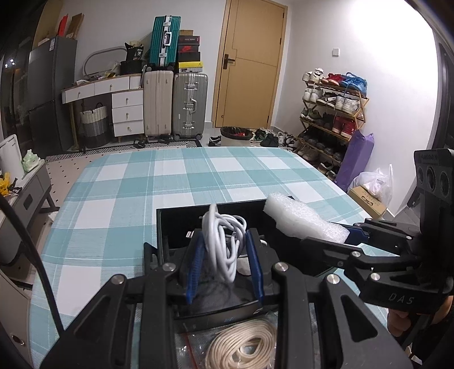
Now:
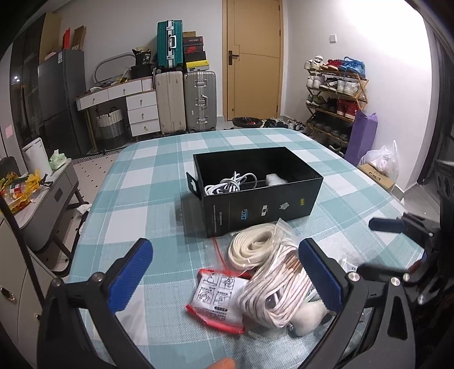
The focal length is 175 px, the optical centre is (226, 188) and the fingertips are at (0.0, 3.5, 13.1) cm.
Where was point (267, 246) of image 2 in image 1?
[258, 360]
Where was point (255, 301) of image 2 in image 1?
out of view
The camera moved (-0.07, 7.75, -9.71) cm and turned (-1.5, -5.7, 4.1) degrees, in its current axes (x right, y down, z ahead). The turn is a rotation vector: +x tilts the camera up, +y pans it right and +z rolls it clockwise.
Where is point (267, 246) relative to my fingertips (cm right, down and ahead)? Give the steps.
In image 1: (258, 360)
Lens distortion: too large to triangulate
Estimated depth ≈ 19.0 cm
Right of the camera ≈ 4.8 cm
Down from the camera ≈ 6.7 cm
From the fingertips = (right, down, depth) - fingertips = (4.8, 6.7, 19.0) - (0.0, 3.5, 13.1) = (4.8, 3.2, 5.9) cm
Would the fingertips close on that exact spot? no
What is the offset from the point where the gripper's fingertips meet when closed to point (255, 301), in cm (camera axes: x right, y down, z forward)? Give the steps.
In image 1: out of view, so can't triangulate
Estimated depth ≈ 12.5 cm
Right of the camera ≈ 2.5 cm
Down from the camera ≈ 9.6 cm
From the fingertips = (right, down, depth) - fingertips = (2.5, 9.6, 12.5) - (0.0, 3.5, 13.1) = (2.5, 6.1, -0.6) cm
Would the fingertips close on that exact spot? no
